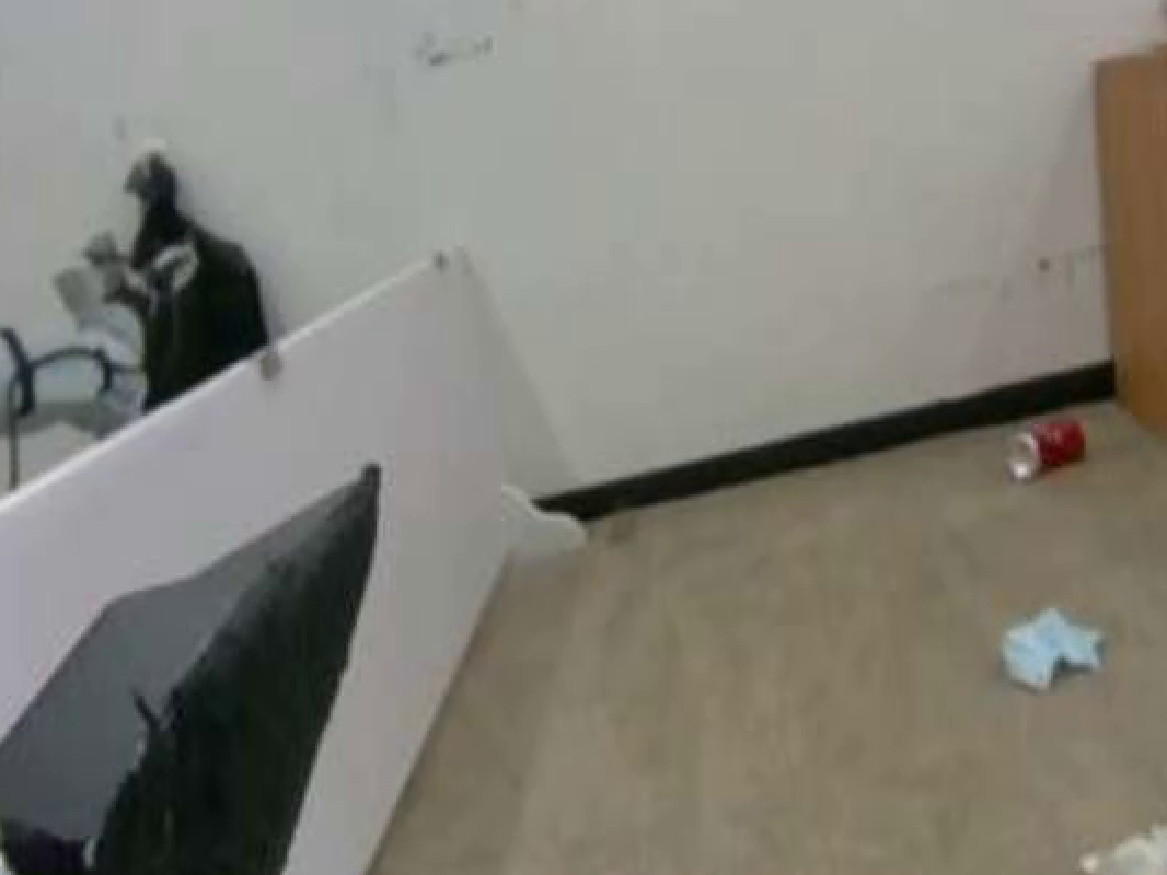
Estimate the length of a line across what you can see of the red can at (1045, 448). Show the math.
Physical size ≈ 12.1 cm
Opposite edges: (1007, 464), (1084, 433)
Size in pixels = √((1084 − 1007)² + (464 − 433)²) = 83 px
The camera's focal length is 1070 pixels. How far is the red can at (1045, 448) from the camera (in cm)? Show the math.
Depth = focal length × physical size ÷ size in pixels = 1070 × 12.1 ÷ 83 = 156.0 cm
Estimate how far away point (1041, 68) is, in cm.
175.1
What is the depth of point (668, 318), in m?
1.842
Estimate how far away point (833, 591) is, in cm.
143.9
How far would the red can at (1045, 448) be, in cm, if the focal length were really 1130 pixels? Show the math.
Depth = focal length × physical size ÷ size in pixels = 1130 × 12.1 ÷ 83 = 164.7 cm
